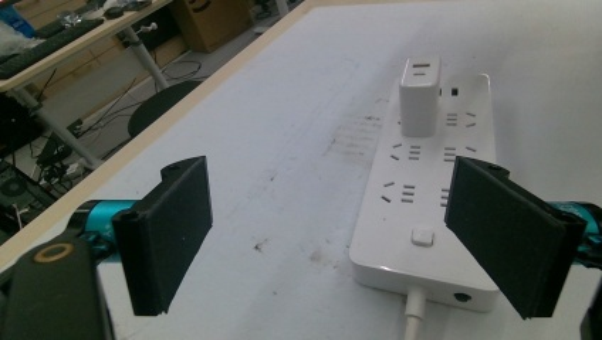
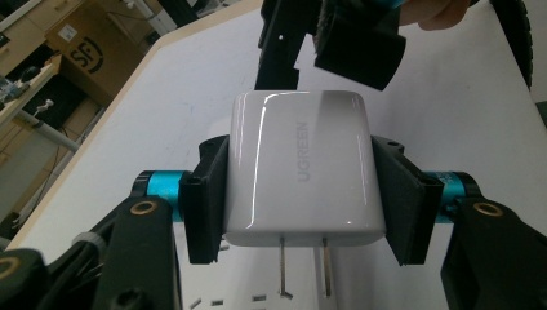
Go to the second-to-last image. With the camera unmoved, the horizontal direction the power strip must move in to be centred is left.
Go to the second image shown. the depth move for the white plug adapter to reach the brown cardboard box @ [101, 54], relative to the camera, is farther
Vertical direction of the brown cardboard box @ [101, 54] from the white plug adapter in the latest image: up
